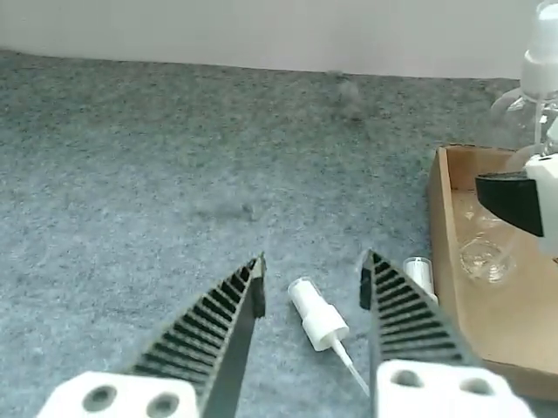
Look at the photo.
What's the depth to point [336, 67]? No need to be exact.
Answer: About 41 centimetres
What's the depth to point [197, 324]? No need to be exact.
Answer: About 10 centimetres
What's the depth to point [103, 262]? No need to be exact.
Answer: About 27 centimetres
